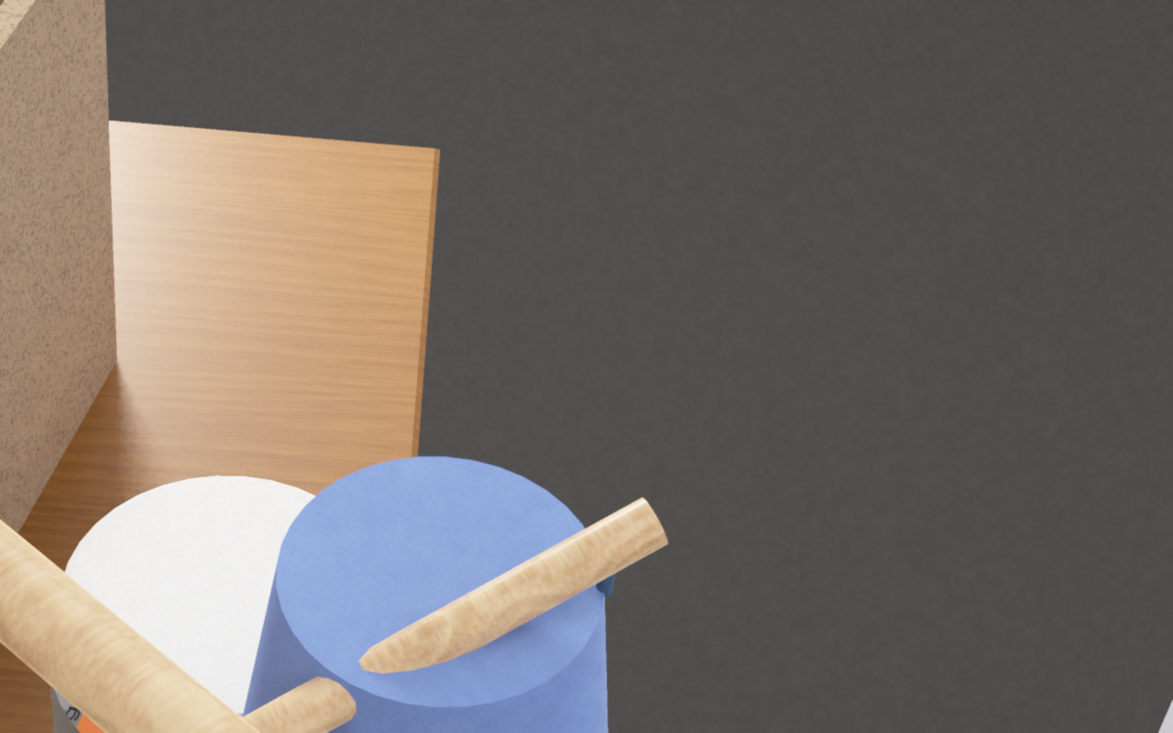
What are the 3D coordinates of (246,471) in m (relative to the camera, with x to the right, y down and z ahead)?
(-0.103, 0.032, 0.759)

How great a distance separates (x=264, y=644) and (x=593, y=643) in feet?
0.189

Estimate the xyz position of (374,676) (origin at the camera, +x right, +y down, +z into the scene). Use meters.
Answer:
(-0.035, 0.051, 0.412)

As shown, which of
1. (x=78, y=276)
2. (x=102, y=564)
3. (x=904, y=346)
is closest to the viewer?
(x=102, y=564)

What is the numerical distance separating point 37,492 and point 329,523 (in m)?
0.328

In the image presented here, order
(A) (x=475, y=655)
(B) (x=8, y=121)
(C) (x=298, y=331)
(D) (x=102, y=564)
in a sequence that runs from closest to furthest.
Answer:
(A) (x=475, y=655) → (D) (x=102, y=564) → (B) (x=8, y=121) → (C) (x=298, y=331)

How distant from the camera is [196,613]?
55.5 cm

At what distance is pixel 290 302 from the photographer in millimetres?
814

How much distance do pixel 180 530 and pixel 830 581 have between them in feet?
4.095

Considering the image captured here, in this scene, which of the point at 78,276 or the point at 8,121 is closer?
the point at 8,121

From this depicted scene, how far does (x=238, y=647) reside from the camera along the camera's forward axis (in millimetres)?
550

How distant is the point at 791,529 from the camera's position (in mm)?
1818

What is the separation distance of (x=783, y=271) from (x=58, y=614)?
69.24 inches

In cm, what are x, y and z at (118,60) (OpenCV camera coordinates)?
(-39.8, -26.1, 212.1)

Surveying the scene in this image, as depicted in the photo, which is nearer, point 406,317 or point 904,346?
point 406,317

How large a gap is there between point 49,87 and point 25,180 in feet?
0.083

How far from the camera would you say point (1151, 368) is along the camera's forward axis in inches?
78.04

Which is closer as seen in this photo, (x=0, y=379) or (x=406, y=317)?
(x=0, y=379)

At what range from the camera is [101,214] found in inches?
28.92

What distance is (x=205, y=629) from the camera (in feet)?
1.812

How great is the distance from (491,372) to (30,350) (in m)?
1.201

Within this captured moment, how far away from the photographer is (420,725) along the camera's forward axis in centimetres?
41.1

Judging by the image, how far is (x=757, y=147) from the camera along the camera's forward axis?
6.982 feet
